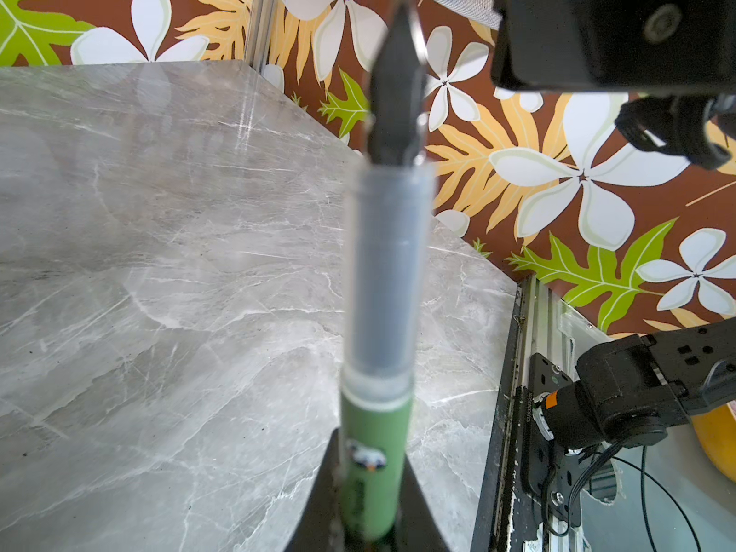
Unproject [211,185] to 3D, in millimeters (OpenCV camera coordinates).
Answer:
(-203, -110, 397)

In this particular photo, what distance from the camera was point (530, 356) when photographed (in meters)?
0.483

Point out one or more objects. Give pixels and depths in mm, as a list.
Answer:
- green pen [376,445]: 51 mm

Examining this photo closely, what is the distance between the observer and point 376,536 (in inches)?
2.46

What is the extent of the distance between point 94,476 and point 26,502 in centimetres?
3.1

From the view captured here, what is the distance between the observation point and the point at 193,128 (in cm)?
44.6

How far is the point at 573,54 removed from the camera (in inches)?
2.72

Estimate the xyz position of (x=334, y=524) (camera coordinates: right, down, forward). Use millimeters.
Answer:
(-7, 47, 63)

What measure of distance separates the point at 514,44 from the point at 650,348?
36.0 centimetres

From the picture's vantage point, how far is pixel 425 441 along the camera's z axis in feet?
1.064

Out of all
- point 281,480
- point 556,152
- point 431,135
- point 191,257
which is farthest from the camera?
point 431,135

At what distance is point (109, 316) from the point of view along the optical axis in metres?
0.260

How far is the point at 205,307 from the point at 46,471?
0.145 metres

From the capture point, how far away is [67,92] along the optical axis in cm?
37.9

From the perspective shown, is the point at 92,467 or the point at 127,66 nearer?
the point at 92,467

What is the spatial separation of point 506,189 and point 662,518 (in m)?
0.489

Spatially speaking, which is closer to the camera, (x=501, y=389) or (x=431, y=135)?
(x=501, y=389)

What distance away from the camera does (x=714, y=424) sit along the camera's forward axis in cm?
52.0
